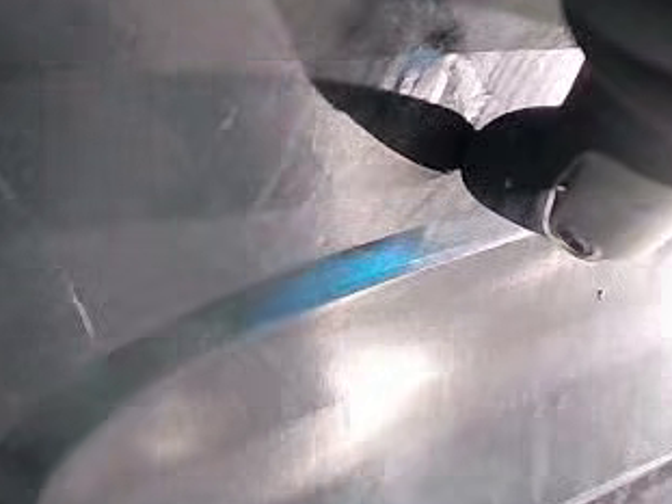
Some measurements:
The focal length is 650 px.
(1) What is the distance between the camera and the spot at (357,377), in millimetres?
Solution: 104 millimetres.
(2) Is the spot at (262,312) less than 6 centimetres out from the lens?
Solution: No.
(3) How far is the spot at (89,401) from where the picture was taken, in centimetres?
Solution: 8.6 centimetres.
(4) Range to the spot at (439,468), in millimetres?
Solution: 119 millimetres.
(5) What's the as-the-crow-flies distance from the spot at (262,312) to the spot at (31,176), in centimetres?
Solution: 3.6 centimetres.
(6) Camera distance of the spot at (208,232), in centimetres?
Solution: 8.6 centimetres.
